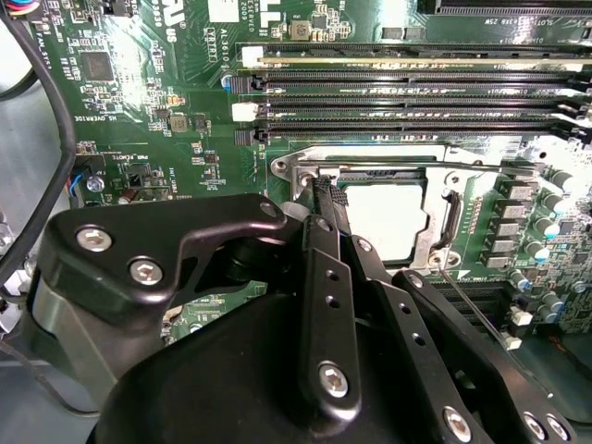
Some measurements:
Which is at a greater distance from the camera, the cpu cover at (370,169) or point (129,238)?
The cpu cover at (370,169).

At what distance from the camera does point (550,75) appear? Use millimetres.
154 millimetres.

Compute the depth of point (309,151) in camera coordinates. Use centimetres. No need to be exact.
17 centimetres.

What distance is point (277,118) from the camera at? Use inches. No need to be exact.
6 inches.

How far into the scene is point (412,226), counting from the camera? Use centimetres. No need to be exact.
18 centimetres.

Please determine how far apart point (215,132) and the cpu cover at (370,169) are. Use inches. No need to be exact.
3 inches.

